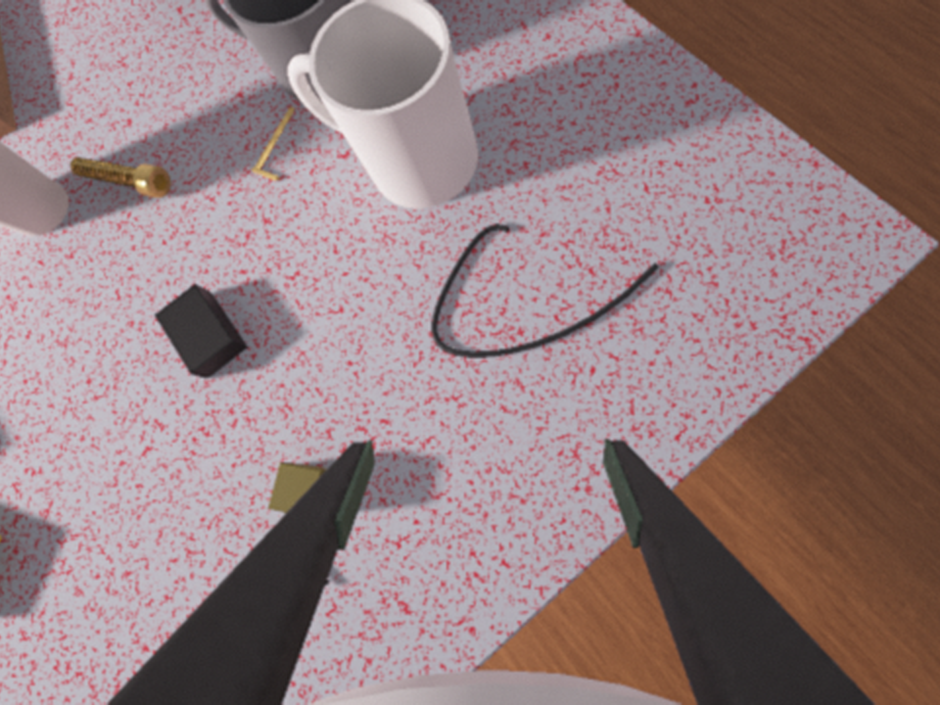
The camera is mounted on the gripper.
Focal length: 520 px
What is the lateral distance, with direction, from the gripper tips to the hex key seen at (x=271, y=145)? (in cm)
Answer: From here, 17.5 cm left.
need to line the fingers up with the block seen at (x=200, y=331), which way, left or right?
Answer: My answer: left.
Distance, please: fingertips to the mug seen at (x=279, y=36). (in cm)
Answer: About 35.8 cm.
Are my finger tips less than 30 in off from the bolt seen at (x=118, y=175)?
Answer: yes
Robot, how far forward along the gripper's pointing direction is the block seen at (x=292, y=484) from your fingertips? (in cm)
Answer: Roughly 14.1 cm ahead of the tips.
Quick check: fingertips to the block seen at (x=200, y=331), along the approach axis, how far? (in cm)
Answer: 21.9 cm from the fingertips.
